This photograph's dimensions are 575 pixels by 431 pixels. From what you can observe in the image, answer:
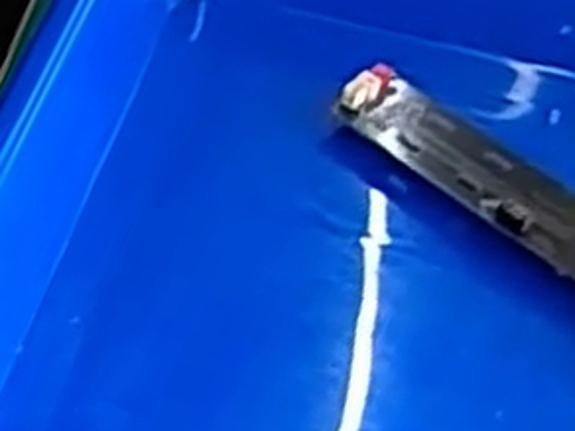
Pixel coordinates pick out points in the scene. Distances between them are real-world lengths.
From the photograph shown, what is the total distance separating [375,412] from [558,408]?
4.0 centimetres

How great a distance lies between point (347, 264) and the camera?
0.33 meters

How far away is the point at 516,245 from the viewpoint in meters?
0.34

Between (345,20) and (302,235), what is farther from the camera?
(345,20)

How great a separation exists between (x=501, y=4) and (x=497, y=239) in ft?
0.24

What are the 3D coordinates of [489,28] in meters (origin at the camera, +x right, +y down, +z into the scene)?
(0.053, -0.049, 0.384)

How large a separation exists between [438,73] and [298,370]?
0.12 meters

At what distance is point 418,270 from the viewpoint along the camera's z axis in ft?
1.10

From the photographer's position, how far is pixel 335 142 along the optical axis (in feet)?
1.18

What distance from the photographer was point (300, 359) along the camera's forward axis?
0.31 metres

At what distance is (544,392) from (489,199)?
0.164ft

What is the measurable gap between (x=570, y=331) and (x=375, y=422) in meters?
0.05

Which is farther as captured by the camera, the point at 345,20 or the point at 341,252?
the point at 345,20

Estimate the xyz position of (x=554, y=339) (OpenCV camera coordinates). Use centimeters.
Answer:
(5.9, 2.8, 32.4)

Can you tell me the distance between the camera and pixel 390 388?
310mm

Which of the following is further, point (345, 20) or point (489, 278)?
point (345, 20)

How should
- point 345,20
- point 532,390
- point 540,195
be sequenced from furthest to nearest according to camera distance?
point 345,20
point 540,195
point 532,390

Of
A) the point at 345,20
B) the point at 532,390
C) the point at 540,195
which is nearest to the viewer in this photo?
the point at 532,390

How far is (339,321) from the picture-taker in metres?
0.32

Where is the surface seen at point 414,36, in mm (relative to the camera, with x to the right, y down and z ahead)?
(34, -47, 388)

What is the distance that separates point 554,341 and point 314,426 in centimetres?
6.1

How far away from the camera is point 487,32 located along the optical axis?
0.39 meters

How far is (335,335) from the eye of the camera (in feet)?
1.04
